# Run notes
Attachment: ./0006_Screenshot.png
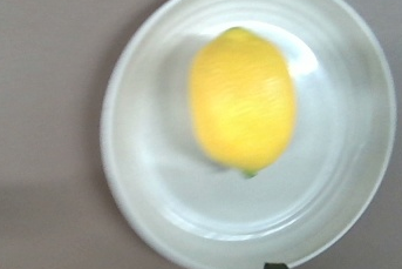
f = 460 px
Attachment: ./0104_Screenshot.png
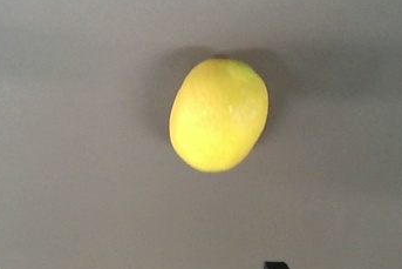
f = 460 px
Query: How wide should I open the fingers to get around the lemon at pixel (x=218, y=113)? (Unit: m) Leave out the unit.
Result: 0.061
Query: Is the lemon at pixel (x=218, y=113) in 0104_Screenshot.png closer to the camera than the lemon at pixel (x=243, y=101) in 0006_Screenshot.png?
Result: No
